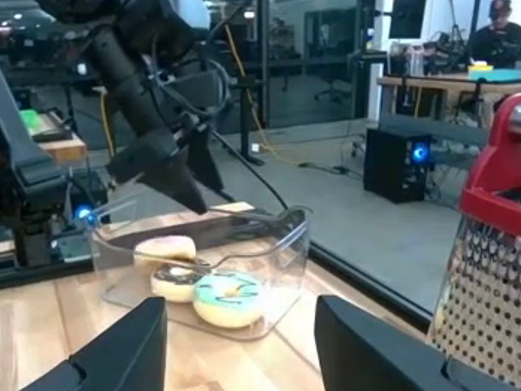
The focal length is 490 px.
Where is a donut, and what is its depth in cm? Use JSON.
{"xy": [229, 308], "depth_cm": 53.1}
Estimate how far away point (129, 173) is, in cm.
45.7
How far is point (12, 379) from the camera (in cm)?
47.6
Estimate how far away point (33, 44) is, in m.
4.234
